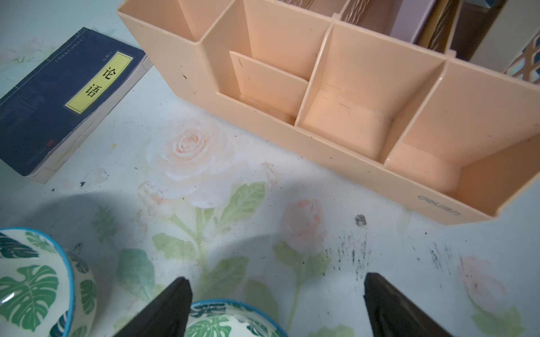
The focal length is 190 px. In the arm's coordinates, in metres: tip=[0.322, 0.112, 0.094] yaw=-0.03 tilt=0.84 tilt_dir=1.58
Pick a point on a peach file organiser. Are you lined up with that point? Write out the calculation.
Peach file organiser: pixel (424, 125)
Going straight down, the gripper lands at: (277, 269)
Offset right in the picture ≈ 0.137 m
Offset up in the picture ≈ 0.115 m
Picture right, in the arm's axes = (cos(yaw), sin(yaw)) = (cos(-0.03), sin(-0.03)) = (1.000, -0.030)
Picture up, in the arm's axes = (-sin(yaw), cos(yaw)) = (0.030, 1.000)
Move = offset right × picture right + offset up × picture up = 0.137 × (1.000, -0.030) + 0.115 × (0.030, 1.000) = (0.140, 0.111) m
Target = tip + move = (0.322, 0.112) + (0.140, 0.111) = (0.462, 0.223) m
Distance to move = √(0.140² + 0.111²) = 0.179 m
Lined up (within 0.02 m)? 0.179 ≥ 0.02, so no
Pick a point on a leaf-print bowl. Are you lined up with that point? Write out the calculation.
Leaf-print bowl: pixel (47, 283)
Going straight down, the gripper lands at: (277, 269)
Offset right in the picture ≈ -0.191 m
Offset up in the picture ≈ -0.010 m
Picture right, in the arm's axes = (cos(yaw), sin(yaw)) = (cos(-0.03), sin(-0.03)) = (1.000, -0.030)
Picture up, in the arm's axes = (-sin(yaw), cos(yaw)) = (0.030, 1.000)
Move = offset right × picture right + offset up × picture up = -0.191 × (1.000, -0.030) + (-0.010) × (0.030, 1.000) = (-0.191, -0.004) m
Target = tip + move = (0.322, 0.112) + (-0.191, -0.004) = (0.131, 0.108) m
Distance to move = √((-0.191)² + (-0.004)²) = 0.191 m
Lined up (within 0.02 m)? 0.191 ≥ 0.02, so no
